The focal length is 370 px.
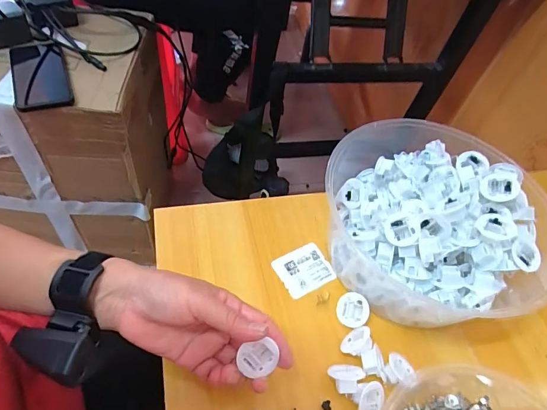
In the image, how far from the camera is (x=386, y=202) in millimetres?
409

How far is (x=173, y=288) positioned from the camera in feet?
0.938

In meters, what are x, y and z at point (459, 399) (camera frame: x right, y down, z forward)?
(0.167, 0.175, 0.339)

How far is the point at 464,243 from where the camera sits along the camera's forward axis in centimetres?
36.3

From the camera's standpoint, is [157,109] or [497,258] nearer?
[497,258]

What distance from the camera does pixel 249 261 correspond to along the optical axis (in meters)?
0.403

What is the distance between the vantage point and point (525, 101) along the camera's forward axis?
2.156ft

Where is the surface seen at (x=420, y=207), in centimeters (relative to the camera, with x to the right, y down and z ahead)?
(14.7, 0.2, 37.7)

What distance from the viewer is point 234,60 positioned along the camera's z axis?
2.947 feet

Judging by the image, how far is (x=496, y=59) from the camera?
0.711m

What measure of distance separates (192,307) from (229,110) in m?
0.945

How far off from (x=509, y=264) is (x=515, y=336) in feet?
0.320

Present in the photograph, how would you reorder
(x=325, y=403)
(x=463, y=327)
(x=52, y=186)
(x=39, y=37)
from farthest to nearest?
1. (x=52, y=186)
2. (x=39, y=37)
3. (x=463, y=327)
4. (x=325, y=403)

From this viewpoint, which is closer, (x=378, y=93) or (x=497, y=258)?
(x=497, y=258)

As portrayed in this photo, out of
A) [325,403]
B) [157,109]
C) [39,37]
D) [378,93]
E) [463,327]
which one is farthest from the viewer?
[378,93]

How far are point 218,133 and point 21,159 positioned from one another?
680 millimetres

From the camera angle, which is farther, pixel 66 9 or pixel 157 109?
pixel 157 109

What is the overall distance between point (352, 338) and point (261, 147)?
52.5 centimetres

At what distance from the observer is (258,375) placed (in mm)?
289

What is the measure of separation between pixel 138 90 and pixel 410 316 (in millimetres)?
583

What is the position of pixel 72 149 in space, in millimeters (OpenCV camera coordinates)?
(-325, -91, 598)

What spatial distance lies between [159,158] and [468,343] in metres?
0.756

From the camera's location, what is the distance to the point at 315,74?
2.128 ft
